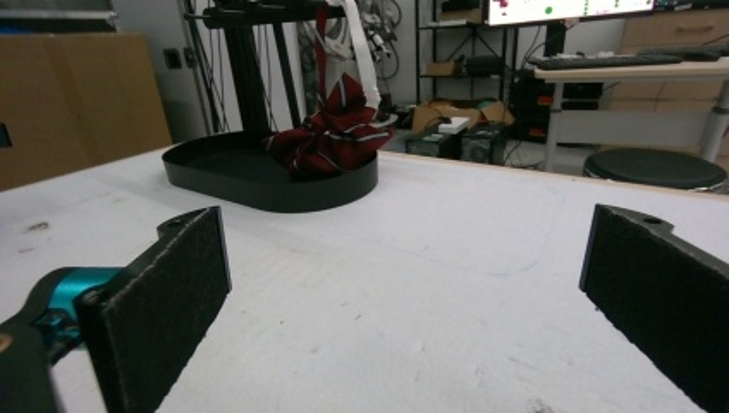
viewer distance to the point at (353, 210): 350 millimeters
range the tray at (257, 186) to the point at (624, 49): 2424 millimeters
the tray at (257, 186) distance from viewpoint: 352 millimeters
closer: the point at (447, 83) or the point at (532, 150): The point at (532, 150)
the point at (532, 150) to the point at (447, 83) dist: 1179 millimeters
